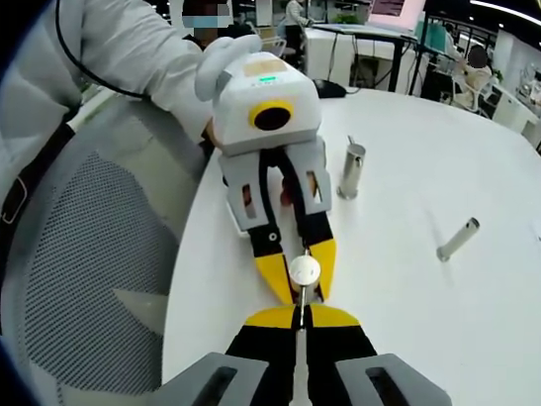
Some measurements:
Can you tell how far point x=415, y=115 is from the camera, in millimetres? 360 millimetres
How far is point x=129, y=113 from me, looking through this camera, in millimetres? 206 millimetres
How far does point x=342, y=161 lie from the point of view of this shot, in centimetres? 27.1 centimetres
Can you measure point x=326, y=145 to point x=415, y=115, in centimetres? 27.1 centimetres
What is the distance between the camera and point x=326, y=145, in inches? 11.8 inches
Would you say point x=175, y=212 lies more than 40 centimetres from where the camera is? no
